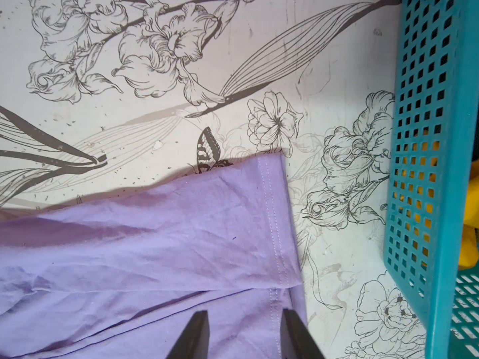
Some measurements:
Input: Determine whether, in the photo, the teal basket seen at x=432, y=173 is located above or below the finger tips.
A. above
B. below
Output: A.
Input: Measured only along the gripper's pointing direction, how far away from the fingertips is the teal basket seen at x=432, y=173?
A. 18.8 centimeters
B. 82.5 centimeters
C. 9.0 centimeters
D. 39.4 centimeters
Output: C.
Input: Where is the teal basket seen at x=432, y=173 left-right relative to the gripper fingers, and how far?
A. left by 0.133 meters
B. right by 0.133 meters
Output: B.
